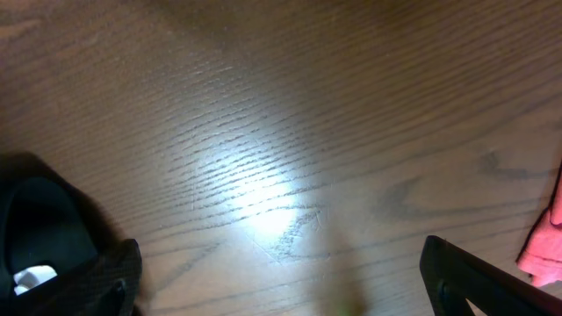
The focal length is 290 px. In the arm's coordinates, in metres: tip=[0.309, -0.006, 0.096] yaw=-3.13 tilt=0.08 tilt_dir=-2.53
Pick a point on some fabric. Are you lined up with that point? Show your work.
Fabric: pixel (539, 262)
Where the gripper would land: (268, 149)
Offset right in the image ≈ 0.232 m
Offset up in the image ≈ -0.105 m
Image right, in the arm's axes = (cos(yaw), sin(yaw)) = (cos(-3.13), sin(-3.13)) = (-1.000, -0.012)
Image up, in the arm's axes = (-sin(yaw), cos(yaw)) = (0.012, -1.000)
Move = offset right × image right + offset up × image up = 0.232 × (-1.000, -0.012) + (-0.105) × (0.012, -1.000) = (-0.233, 0.102) m
Goal = tip + move = (0.309, -0.006) + (-0.233, 0.102) = (0.076, 0.096) m
Length of the move = √((-0.233)² + 0.102²) = 0.254 m
Lined up (within 0.02 m)? 0.254 ≥ 0.02, so no
